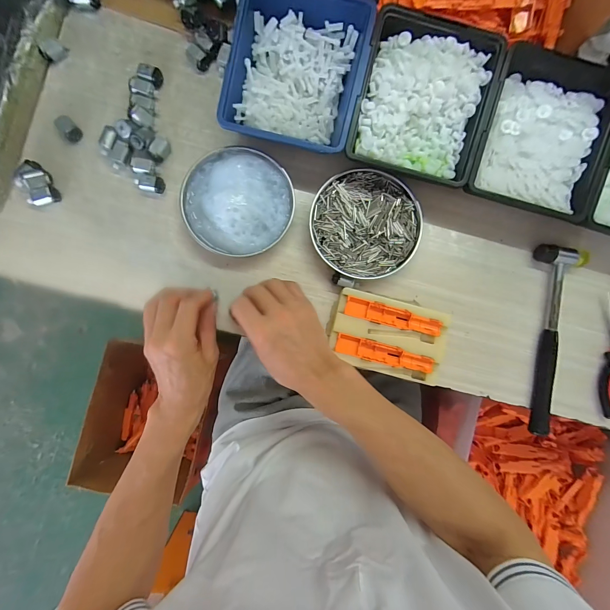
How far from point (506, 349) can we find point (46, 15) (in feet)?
2.360

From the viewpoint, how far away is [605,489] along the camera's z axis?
54.7cm

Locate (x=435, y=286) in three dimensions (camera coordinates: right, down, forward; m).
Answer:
(0.167, -0.023, 0.386)

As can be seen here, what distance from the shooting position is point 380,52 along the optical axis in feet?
1.121

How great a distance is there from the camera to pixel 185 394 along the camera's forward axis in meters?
0.318

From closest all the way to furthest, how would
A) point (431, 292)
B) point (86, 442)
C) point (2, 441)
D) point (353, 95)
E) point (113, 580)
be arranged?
point (113, 580) < point (353, 95) < point (431, 292) < point (86, 442) < point (2, 441)

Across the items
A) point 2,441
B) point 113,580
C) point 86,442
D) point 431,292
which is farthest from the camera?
point 2,441

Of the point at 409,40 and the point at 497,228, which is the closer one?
the point at 409,40

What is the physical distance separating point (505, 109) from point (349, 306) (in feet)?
0.956

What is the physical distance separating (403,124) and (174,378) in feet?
1.240

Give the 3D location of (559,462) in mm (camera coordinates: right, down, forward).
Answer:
(504, 312, 597)

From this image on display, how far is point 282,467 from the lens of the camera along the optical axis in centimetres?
37.8

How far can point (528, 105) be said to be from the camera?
0.350 m

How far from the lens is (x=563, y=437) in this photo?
60.5cm

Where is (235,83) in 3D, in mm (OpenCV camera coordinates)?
(-78, -249, 339)

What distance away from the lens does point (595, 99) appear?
351mm

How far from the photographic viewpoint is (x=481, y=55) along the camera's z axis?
0.337 m

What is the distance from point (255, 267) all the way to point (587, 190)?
39.9 centimetres

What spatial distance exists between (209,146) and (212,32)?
12.9cm

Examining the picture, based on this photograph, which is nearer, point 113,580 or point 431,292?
point 113,580

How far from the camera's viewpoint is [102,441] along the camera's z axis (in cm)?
63.6

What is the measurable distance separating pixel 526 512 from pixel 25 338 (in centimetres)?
147.4

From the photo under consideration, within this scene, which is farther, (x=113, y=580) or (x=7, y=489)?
(x=7, y=489)
